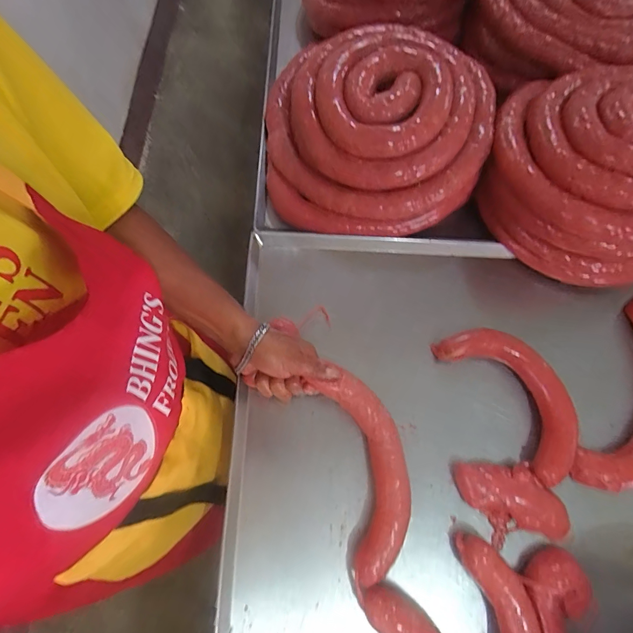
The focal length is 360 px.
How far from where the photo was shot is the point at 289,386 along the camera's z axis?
1.417ft

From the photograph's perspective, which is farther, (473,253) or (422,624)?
(473,253)

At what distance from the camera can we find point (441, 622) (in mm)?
399

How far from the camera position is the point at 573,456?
44.4 centimetres

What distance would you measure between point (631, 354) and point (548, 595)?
1.095 feet

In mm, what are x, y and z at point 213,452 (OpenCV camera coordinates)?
(-135, 179, 474)

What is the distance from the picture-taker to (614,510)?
1.488 ft

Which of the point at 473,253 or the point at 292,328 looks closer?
the point at 292,328

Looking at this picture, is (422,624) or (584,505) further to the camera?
(584,505)

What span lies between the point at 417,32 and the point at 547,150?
10.16 inches

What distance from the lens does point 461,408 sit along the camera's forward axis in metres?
0.477

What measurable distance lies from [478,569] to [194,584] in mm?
1044

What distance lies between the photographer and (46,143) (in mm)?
322

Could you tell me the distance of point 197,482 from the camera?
444 mm

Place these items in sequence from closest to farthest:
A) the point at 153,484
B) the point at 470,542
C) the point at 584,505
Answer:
the point at 153,484 → the point at 470,542 → the point at 584,505

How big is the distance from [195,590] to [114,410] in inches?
45.26

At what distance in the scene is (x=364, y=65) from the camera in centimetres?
50.2

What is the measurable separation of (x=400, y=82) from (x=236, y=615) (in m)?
0.672

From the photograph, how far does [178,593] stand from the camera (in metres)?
1.088

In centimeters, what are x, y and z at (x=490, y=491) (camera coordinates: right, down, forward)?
(20.6, 20.7, 42.8)

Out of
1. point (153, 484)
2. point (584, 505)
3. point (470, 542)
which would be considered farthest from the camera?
point (584, 505)

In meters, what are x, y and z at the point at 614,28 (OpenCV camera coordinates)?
(0.451, -0.435, 0.544)

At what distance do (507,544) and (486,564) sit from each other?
5.6cm
